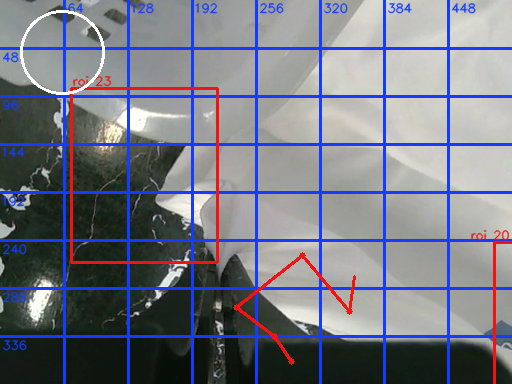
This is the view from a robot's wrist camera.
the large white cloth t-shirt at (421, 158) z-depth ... 23 centimeters
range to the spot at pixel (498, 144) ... 22 centimeters
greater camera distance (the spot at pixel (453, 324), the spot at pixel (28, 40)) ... The spot at pixel (453, 324)
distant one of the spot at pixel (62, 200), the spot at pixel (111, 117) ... The spot at pixel (62, 200)
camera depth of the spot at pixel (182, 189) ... 24 centimeters
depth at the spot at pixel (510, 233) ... 25 centimeters
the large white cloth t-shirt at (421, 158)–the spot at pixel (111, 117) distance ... 17 centimeters
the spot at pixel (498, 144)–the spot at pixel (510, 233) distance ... 6 centimeters
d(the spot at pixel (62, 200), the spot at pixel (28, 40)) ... 16 centimeters
